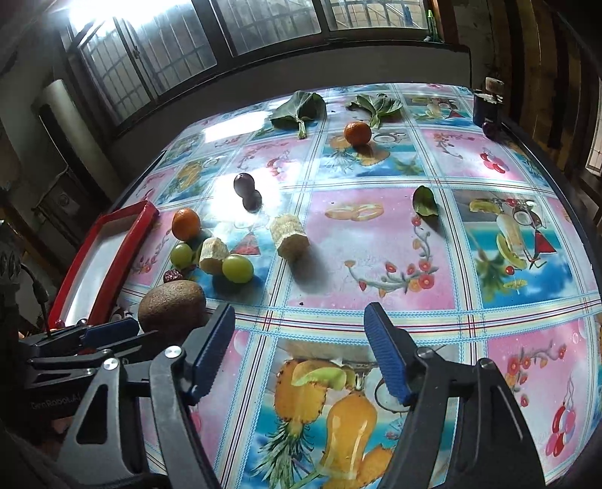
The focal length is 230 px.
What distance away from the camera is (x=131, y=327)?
0.514 ft

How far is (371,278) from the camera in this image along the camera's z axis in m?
0.16

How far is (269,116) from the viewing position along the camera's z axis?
0.43 m

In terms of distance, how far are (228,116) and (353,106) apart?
31.7 cm

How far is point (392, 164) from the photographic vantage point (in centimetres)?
23.7

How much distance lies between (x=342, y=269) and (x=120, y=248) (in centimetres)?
26.7

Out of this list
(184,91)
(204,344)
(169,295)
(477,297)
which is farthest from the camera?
(184,91)

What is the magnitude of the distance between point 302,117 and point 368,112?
0.390ft

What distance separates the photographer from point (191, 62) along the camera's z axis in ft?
3.56

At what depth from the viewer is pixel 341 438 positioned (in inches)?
3.88

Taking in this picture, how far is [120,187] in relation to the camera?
1.53 m

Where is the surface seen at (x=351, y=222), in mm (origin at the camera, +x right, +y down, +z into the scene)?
(47, -22, 199)

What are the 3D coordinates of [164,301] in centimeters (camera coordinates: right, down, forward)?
(-10.1, 4.0, 15.0)

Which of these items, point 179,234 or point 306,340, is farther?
point 179,234

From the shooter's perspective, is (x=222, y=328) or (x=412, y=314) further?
(x=412, y=314)

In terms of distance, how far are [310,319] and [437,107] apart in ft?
1.41

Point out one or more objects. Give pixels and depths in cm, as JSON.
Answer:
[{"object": "tray", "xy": [109, 278], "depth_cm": 20.9}]

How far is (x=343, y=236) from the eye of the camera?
192mm
